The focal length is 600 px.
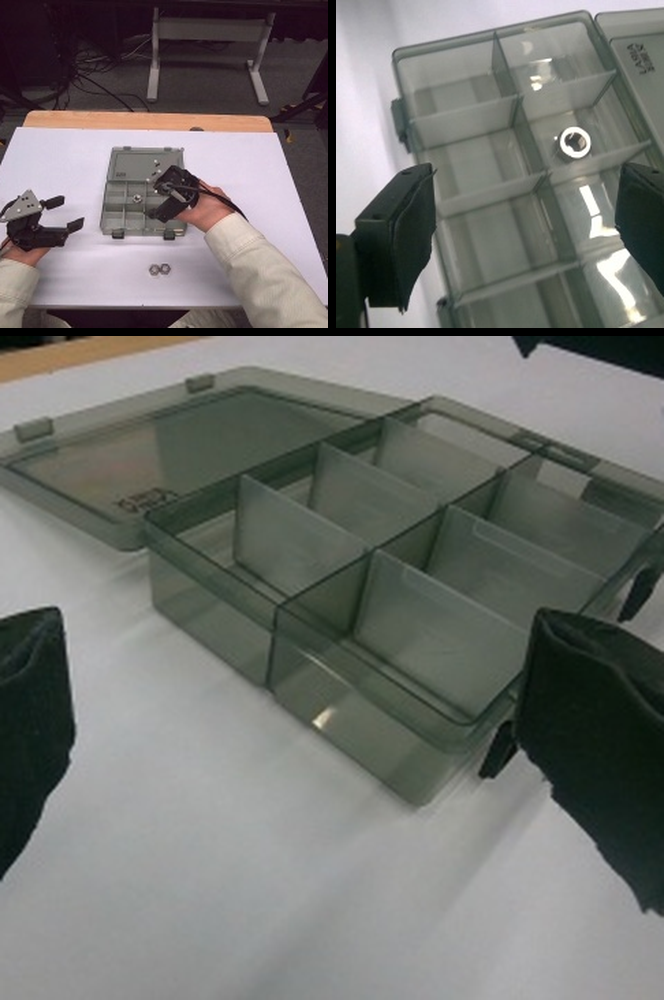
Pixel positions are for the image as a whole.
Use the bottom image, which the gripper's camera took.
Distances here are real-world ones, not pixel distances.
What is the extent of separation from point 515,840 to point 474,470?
0.553 ft

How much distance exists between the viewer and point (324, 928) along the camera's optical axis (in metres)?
0.155

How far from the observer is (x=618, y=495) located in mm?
291

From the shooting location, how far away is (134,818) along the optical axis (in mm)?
166

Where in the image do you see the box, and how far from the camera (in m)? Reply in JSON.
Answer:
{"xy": [388, 613], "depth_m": 0.218}

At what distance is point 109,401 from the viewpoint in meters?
0.356

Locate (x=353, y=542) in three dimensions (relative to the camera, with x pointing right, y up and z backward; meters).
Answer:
(0.006, 0.044, -0.214)

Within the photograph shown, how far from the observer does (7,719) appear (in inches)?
2.90

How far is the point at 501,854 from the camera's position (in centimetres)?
18.2

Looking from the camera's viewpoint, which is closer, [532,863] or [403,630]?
[532,863]

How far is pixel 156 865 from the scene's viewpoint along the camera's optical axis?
15.7 centimetres

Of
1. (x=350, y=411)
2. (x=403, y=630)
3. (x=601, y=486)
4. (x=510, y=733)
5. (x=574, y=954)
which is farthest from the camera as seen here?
(x=350, y=411)

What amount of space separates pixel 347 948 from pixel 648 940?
0.271 feet

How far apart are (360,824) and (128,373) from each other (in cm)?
35.4

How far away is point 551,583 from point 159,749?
5.95 inches

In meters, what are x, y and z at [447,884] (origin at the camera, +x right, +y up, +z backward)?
(0.031, -0.060, -0.172)

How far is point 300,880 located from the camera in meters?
0.164

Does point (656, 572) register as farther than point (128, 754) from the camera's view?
Yes
